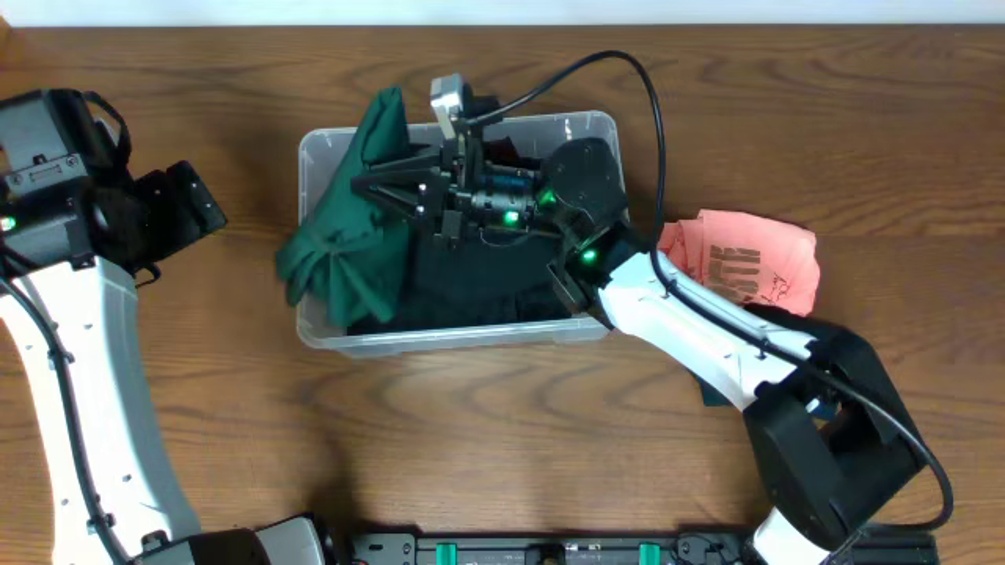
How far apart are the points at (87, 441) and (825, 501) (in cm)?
43.9
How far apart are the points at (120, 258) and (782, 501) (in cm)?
47.3
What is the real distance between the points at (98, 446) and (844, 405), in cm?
48.2
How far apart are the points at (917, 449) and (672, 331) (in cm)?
17.5
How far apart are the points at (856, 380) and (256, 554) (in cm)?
40.5
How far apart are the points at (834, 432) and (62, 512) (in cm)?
47.6
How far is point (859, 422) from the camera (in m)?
0.481
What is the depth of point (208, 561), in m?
0.397
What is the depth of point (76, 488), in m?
0.392
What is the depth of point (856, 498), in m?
0.457
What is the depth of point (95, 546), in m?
0.384
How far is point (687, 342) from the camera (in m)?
0.528
